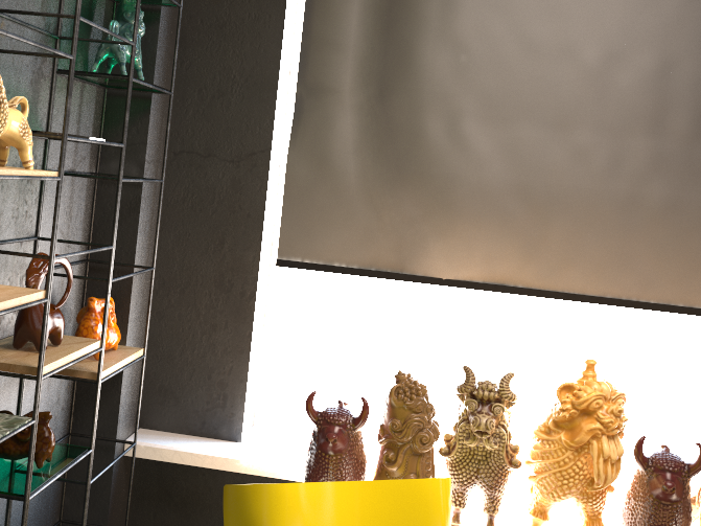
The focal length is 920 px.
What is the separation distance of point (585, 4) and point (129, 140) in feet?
6.16

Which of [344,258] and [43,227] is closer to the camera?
[43,227]

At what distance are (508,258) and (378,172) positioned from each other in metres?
0.62

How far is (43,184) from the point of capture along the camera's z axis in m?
3.02

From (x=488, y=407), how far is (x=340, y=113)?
1332mm

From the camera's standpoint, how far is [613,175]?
3670 millimetres

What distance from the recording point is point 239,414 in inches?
153

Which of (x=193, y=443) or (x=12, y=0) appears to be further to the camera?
(x=193, y=443)

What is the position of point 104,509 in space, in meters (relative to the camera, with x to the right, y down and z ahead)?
(-0.95, 0.95, 3.65)

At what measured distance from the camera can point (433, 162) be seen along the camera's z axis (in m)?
3.69

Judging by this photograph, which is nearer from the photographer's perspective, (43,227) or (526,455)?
(43,227)

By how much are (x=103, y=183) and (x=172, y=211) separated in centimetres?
37

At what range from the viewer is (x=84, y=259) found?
3.52 meters

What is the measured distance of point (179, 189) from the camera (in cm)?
382

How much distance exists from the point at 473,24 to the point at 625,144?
0.76m

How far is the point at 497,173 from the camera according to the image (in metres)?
3.69

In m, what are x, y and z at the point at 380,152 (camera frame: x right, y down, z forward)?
(0.12, -0.45, 3.74)

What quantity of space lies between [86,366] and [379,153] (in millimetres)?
1424

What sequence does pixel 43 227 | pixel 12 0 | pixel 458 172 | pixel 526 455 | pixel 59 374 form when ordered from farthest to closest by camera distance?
1. pixel 526 455
2. pixel 458 172
3. pixel 59 374
4. pixel 43 227
5. pixel 12 0

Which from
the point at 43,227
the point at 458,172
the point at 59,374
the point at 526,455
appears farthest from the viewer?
the point at 526,455

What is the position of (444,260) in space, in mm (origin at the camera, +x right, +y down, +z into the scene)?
(375, -11, 3747)

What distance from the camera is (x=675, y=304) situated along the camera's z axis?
12.1 ft

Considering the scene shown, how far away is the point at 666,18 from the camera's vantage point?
142 inches
